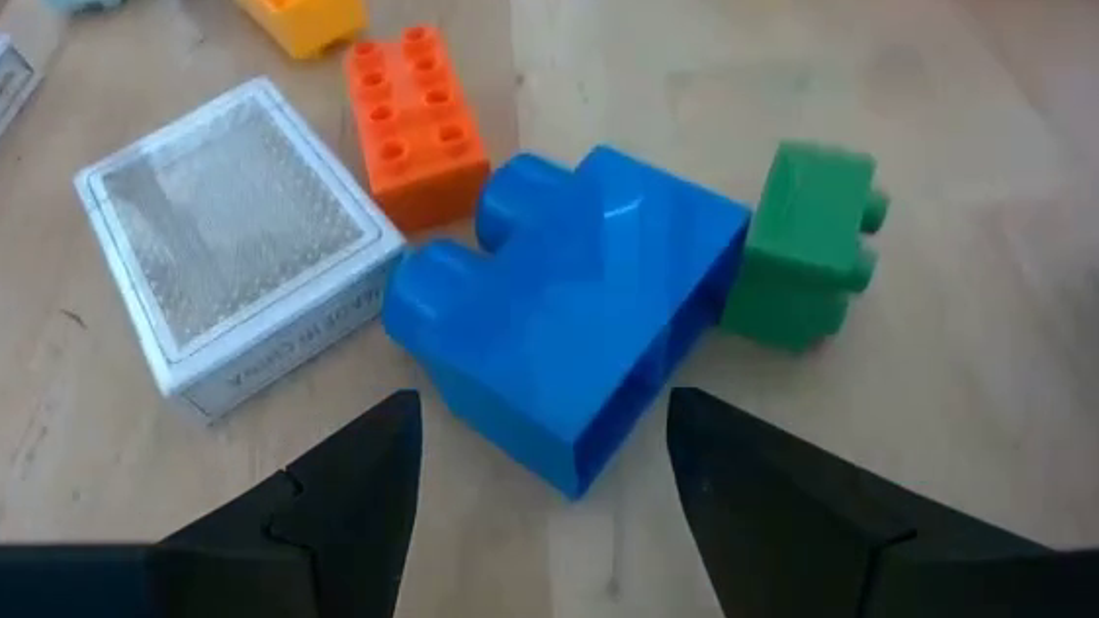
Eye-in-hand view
distance the blue brick at <577, 331> and the green brick at <804, 243>
Use centimeters. Return JSON. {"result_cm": 4.8}
Which is closer to where the photo was taken from, the blue brick at <577, 331> or the white card box at <235, 243>? Return JSON. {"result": "blue brick"}
the white card box at <235, 243>, width
Use centimeters. Return JSON. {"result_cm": 6.6}
Range to the green brick at <804, 243>, in centimeters? Return JSON. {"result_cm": 12.2}
